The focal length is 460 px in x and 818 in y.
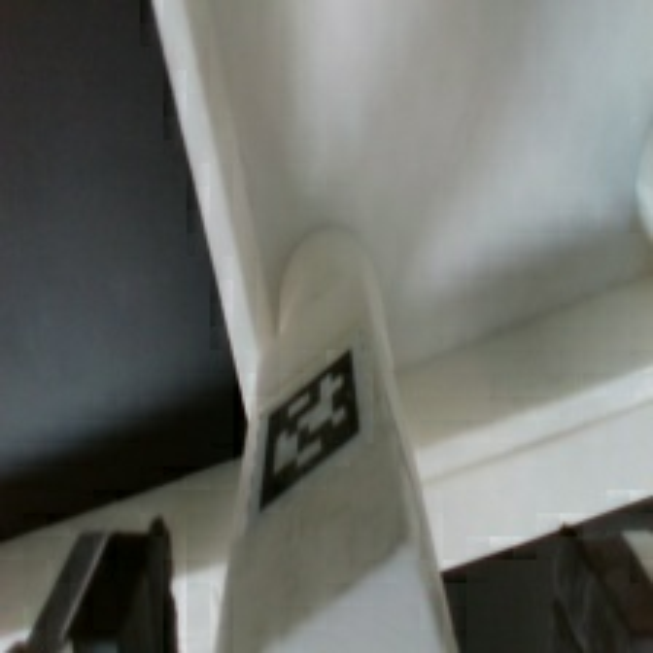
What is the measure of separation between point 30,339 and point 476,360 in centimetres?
14.8

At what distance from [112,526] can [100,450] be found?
0.016 metres

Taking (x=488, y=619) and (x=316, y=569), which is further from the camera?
(x=488, y=619)

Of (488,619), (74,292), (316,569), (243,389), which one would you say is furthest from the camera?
(488,619)

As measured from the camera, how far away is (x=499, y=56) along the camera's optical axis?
134mm

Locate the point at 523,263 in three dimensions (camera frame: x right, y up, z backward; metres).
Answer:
(0.063, 0.011, -0.151)

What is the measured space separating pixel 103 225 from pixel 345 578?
116 mm

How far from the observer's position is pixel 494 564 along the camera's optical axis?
187 mm

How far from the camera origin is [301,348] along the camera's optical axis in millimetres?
113

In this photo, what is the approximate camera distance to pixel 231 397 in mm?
162

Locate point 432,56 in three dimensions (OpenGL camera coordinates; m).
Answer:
(0.029, 0.043, -0.134)

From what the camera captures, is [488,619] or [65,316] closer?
[65,316]

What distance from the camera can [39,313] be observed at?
5.98 inches

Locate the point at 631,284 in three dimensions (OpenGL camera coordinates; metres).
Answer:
(0.097, 0.007, -0.149)

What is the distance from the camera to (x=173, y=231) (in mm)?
146

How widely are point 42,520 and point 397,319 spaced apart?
13.9 cm

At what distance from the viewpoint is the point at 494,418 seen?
0.444ft

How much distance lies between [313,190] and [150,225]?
5.2 cm

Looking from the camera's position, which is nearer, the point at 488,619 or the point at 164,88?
the point at 164,88

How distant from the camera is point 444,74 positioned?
135 millimetres

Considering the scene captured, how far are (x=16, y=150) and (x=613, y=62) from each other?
17.8cm

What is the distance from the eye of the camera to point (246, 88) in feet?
0.440

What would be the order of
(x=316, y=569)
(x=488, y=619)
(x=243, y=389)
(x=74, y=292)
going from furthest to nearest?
(x=488, y=619), (x=74, y=292), (x=243, y=389), (x=316, y=569)
